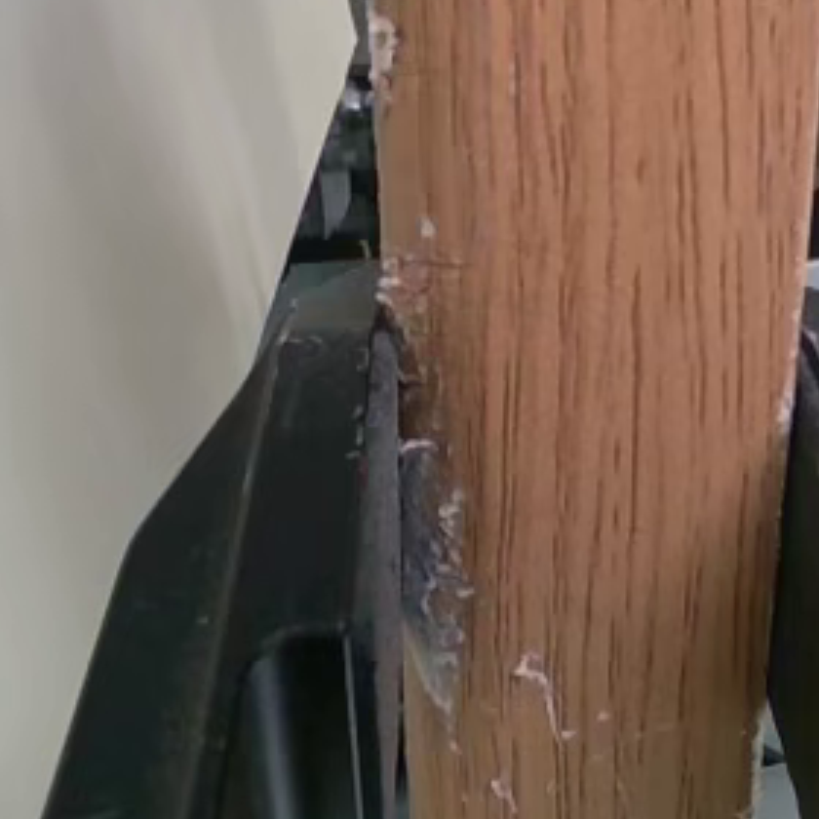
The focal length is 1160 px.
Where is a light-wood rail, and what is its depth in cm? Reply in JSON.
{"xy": [609, 212], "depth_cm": 7.1}
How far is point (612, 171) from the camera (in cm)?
7.1
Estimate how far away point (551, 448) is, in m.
0.076
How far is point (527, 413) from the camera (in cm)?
7.5
